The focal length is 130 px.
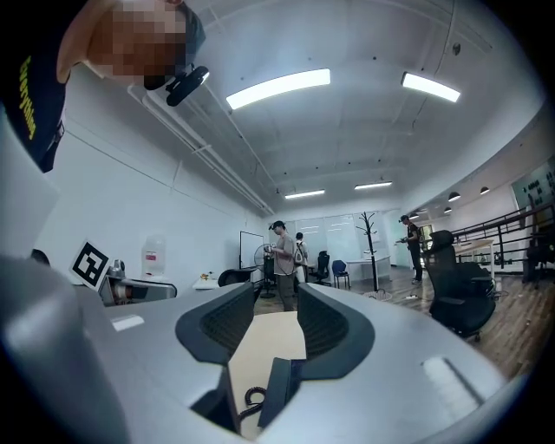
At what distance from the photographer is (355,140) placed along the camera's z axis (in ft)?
8.987

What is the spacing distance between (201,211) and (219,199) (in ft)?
2.162

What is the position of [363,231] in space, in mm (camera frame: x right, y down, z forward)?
(3016, 409, 4114)

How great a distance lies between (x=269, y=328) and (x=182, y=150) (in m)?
2.794

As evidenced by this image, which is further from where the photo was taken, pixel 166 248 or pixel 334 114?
pixel 334 114

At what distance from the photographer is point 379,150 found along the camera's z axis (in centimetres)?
294.2

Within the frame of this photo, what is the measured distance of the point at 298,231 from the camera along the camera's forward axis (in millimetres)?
4726

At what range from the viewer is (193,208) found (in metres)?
2.118

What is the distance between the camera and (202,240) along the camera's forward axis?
2205mm

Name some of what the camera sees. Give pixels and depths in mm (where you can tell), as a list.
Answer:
- cord (251, 398)
- pale table (269, 338): 489 mm

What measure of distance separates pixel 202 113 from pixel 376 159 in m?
4.629

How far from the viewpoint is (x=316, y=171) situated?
12.954ft

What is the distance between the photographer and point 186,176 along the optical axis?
2.005m

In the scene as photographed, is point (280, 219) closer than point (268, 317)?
No

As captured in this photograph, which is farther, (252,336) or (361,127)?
(361,127)

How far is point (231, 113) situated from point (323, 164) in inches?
120.09

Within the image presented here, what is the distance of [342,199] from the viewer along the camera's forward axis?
4.534m

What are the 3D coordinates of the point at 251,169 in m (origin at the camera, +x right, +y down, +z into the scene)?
(-0.680, -1.275, 3.189)
